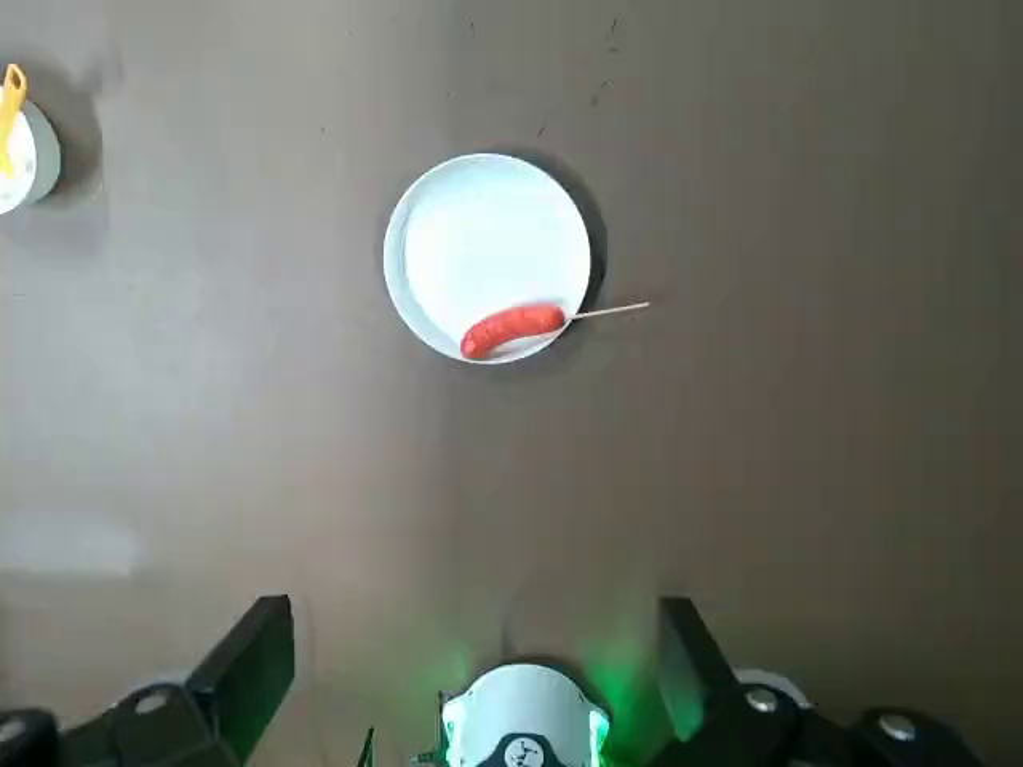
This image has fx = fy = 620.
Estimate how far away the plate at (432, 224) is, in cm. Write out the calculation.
True span ~ 18.4 cm
Opposite edges: (479, 154), (494, 363)
Apparent span = sqrt((494 - 479)**2 + (363 - 154)**2) = 210 px
Distance from the camera = focal length * true span / apparent span = 620 * 18.4 / 210 = 54.3 cm
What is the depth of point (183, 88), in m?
0.54
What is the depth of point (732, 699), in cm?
9.8
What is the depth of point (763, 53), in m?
0.51
